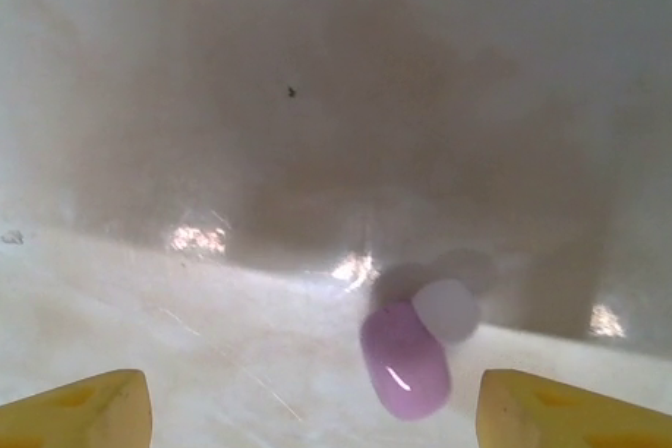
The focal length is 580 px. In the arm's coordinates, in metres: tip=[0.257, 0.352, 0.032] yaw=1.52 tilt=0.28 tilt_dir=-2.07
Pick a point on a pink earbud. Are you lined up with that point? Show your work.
Pink earbud: pixel (406, 357)
Spot straight below the gripper: (342, 322)
Error right in the picture ≈ 0.013 m
Error up in the picture ≈ -0.003 m
Picture right, in the arm's axes = (cos(yaw), sin(yaw)) = (cos(1.52), sin(1.52)) = (0.051, 0.999)
Picture up, in the arm's axes = (-sin(yaw), cos(yaw)) = (-0.999, 0.051)
Move = error right · picture right + error up · picture up = 0.013 · (0.051, 0.999) + (-0.003) · (-0.999, 0.051) = (0.004, 0.013) m
Goal = tip + move = (0.257, 0.352) + (0.004, 0.013) = (0.261, 0.365) m
Length of the move = √(0.004² + 0.013²) = 0.014 m
Lined up (within 0.02 m)? 0.014 < 0.02, so yes
